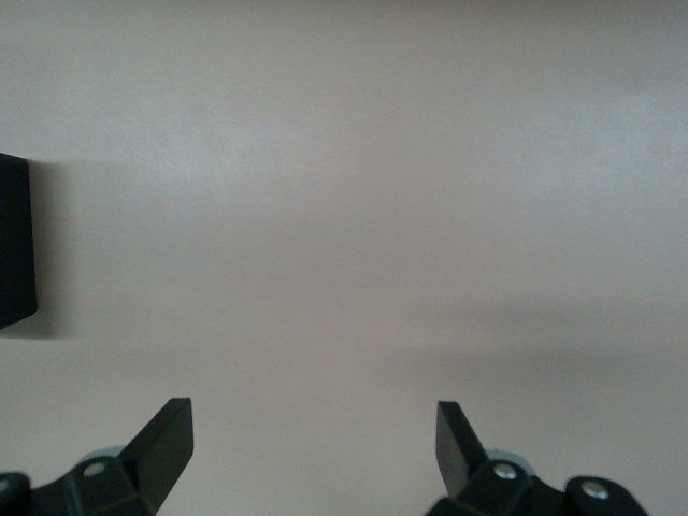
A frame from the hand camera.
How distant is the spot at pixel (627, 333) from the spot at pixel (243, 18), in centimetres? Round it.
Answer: 68 cm
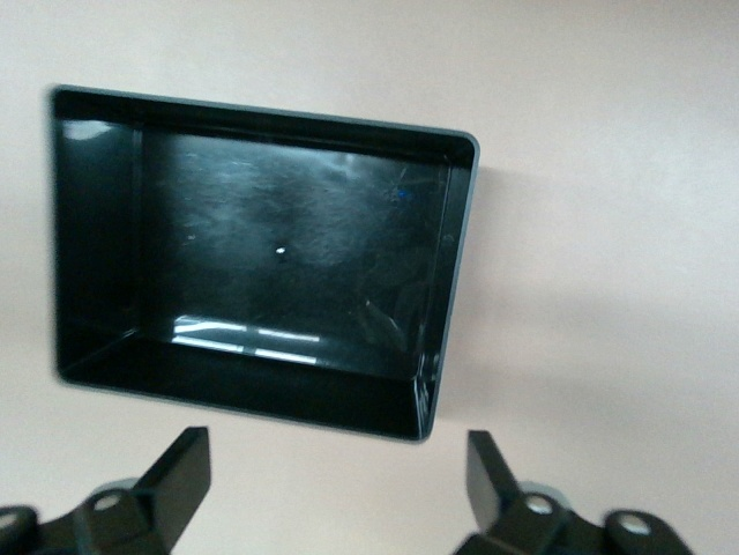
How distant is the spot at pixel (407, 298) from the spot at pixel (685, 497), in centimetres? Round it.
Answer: 36 cm
